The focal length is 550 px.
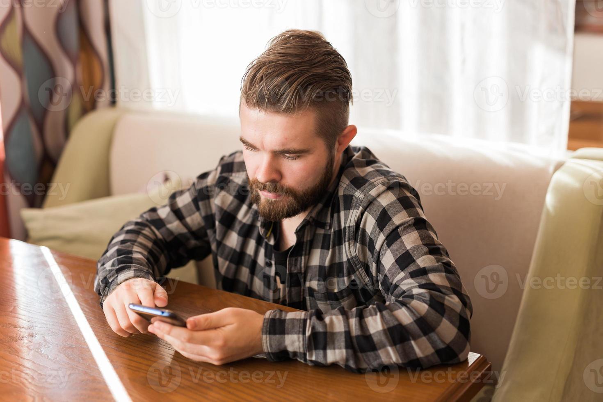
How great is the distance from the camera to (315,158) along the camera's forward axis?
1.16 metres

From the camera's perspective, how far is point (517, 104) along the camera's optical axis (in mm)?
1555

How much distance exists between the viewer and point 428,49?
65.4 inches

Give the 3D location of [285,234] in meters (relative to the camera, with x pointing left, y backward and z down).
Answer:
(0.04, -1.33, 0.08)

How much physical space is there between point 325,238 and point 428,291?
36 centimetres

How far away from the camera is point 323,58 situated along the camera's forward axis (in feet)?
3.84

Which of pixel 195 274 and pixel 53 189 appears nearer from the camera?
pixel 195 274

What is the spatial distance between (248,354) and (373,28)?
3.94 feet

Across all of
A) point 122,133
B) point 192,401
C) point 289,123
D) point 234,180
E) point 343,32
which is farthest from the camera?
point 122,133

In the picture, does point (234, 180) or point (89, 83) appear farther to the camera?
point (89, 83)

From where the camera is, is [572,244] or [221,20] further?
[221,20]

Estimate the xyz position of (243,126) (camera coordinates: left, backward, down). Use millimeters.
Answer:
(123, -1173, -159)

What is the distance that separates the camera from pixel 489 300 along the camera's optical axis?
4.82 feet

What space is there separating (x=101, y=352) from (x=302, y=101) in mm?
600

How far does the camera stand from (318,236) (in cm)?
126

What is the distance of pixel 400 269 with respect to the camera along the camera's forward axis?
104cm

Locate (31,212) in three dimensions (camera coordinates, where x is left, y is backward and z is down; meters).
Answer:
(0.94, -1.91, 0.04)

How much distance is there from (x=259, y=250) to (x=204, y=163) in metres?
0.75

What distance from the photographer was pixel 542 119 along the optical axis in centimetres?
153

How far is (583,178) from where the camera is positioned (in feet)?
3.93

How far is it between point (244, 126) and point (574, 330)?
81 centimetres

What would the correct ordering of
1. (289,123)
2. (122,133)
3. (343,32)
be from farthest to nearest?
(122,133) > (343,32) > (289,123)

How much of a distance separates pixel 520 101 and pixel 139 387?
1250 millimetres
